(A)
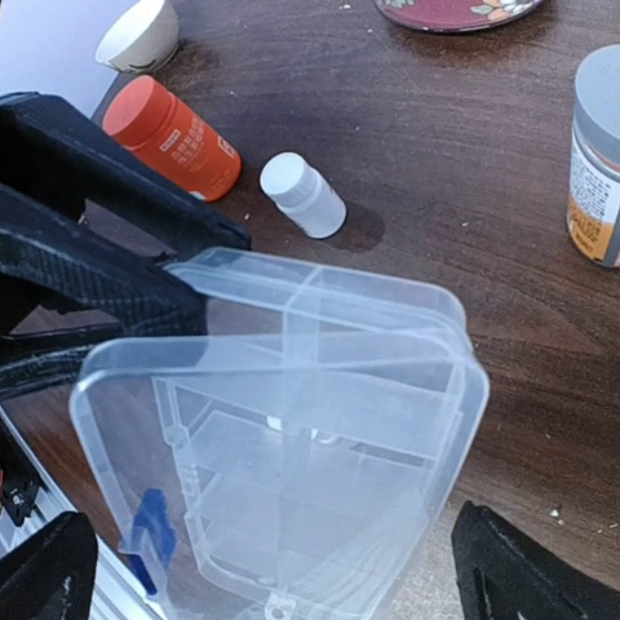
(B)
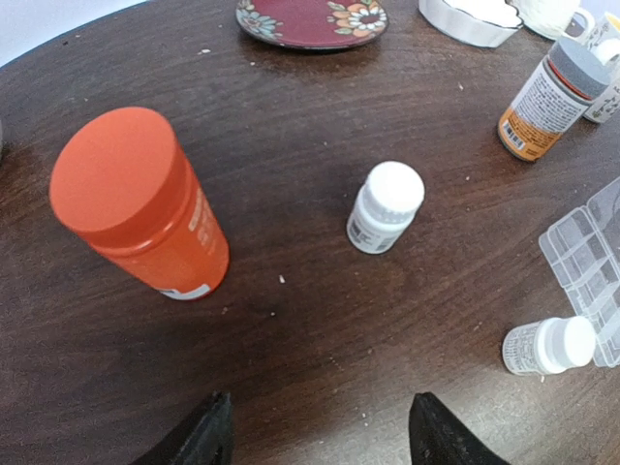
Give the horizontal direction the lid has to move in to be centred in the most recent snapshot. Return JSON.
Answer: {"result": "right"}
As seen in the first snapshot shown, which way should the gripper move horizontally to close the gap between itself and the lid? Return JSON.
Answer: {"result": "left"}
